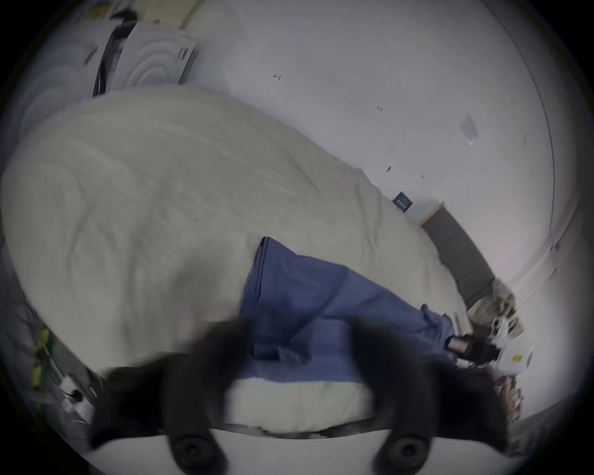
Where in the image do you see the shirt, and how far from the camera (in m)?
(320, 305), 0.204 m

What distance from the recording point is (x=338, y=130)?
0.98 metres

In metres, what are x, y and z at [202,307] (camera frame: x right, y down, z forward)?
(-0.090, 0.066, 0.145)

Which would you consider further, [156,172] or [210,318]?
[156,172]

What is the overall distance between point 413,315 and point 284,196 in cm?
38.9

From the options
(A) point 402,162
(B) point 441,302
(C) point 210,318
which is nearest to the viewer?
(C) point 210,318

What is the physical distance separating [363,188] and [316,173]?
1.229 feet

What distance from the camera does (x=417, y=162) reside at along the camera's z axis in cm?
103.9

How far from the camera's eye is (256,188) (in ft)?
1.00

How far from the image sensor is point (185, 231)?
0.18 metres

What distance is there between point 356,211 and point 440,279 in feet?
2.17

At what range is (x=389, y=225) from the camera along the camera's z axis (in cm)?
66.4

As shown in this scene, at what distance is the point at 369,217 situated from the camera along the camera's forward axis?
0.56 m

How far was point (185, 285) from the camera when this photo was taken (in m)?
0.15

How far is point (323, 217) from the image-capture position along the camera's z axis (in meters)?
0.37

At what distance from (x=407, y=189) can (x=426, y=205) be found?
0.27 m

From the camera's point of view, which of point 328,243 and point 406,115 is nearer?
point 328,243

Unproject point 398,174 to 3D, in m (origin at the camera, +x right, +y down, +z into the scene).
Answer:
(0.758, -0.478, 1.124)
